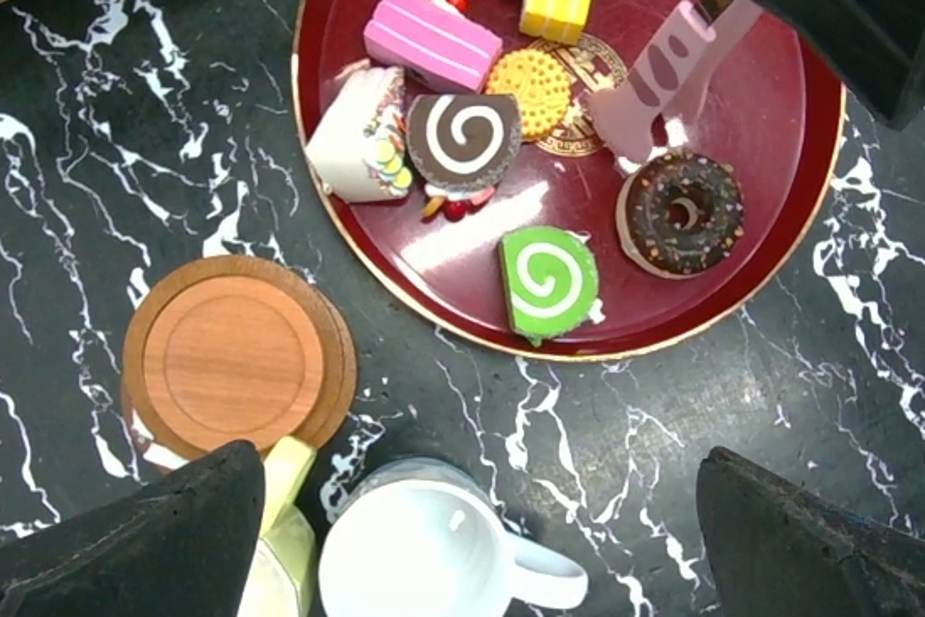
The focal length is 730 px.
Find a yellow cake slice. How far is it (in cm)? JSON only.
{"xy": [548, 9], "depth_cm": 38.0}
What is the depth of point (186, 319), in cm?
36.1
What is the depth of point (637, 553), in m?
0.43
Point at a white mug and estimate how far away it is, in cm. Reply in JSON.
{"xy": [425, 565], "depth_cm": 34.1}
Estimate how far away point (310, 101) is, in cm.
38.6
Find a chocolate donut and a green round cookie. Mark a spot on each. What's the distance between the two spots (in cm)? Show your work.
Chocolate donut: pixel (678, 203), depth ≈ 39.9 cm
Green round cookie: pixel (548, 262), depth ≈ 37.8 cm
Gap across the image ≈ 8.1 cm
Depth gap = 39.9 - 37.8 = 2.1 cm
Distance = sqrt(gap across the image^2 + depth gap^2) = sqrt(8.1^2 + 2.1^2) = 8.4 cm
